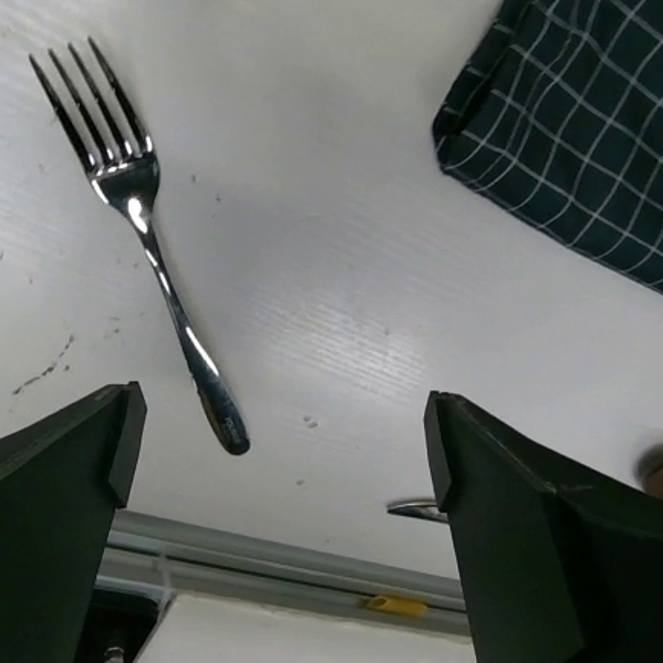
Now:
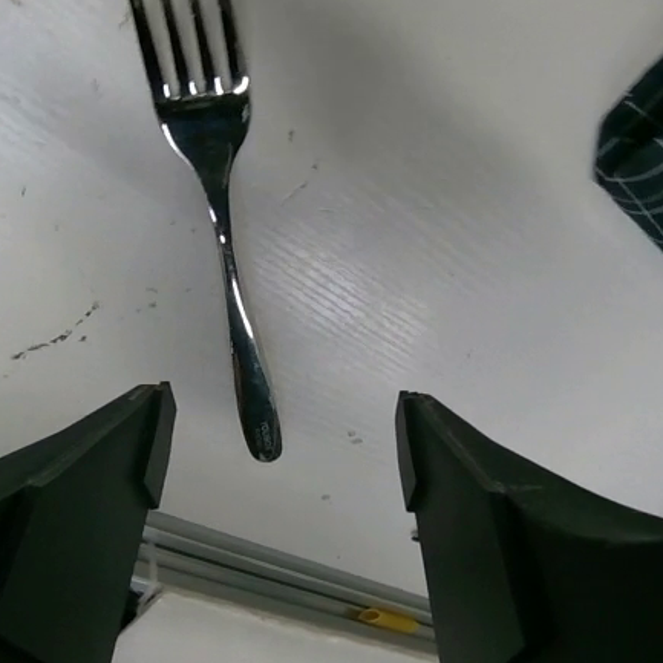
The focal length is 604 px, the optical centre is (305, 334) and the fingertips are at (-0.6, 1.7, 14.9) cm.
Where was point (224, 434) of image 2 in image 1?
[196, 434]
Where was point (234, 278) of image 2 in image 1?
[173, 297]
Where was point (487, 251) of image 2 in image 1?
[376, 243]
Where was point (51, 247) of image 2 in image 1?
[29, 296]
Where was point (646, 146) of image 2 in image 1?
[458, 138]
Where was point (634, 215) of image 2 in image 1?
[480, 193]
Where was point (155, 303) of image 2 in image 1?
[118, 329]
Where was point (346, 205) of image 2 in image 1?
[252, 225]
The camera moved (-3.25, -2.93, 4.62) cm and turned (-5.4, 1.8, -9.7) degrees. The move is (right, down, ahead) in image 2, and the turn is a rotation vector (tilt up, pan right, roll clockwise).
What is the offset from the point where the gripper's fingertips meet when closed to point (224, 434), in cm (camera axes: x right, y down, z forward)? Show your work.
Match in image 1: (196, 434)
Lens distortion: small
Corrected for the turn = (196, 434) rotated by (5.4, -1.8, 9.7) degrees = (167, 356)
Disparity in y = 356 - 434 = -78 px
Pixels from centre = 356 - 334 = 22 px
Depth = (focal length · move down - pixels from centre · move ahead) / disparity = (604 · (-2.93) - 22 · 4.62) / (-78) = (-1769.72 - 101.64) / (-78) = -1871.36 / (-78) = 24.0 cm
Right of the camera = (x - centre x) · depth / focal length = (224 - 305) · 24.0 / 604 = -3.2 cm
Down from the camera = (y - centre y) · depth / focal length = (434 - 334) · 24.0 / 604 = 4.0 cm
Offset = (right, down, depth) - fingertips = (-3.2, 4.0, 24.0) - (-0.6, 1.7, 14.9) = (-2.6, 2.3, 9.1) cm
Between the fingers? no
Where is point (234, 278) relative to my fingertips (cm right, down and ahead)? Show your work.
Match in image 1: (173, 297)
Lens distortion: small
Corrected for the turn = (173, 297) rotated by (5.4, -1.8, 9.7) degrees = (165, 215)
Disparity in x = 165 - 234 = -69 px
Pixels from centre = 165 - 305 = -140 px
Depth = (focal length · move right - pixels from centre · move ahead) / disparity = (604 · (-3.25) - (-140) · 4.62) / (-69) = (-1963 - (-646.8)) / (-69) = -1316.2 / (-69) = 19.1 cm
Right of the camera = (x - centre x) · depth / focal length = (234 - 305) · 19.1 / 604 = -2.2 cm
Down from the camera = (y - centre y) · depth / focal length = (278 - 334) · 19.1 / 604 = -1.8 cm
Offset = (right, down, depth) - fingertips = (-2.2, -1.8, 19.1) - (-0.6, 1.7, 14.9) = (-1.6, -3.5, 4.2) cm
Between the fingers? no
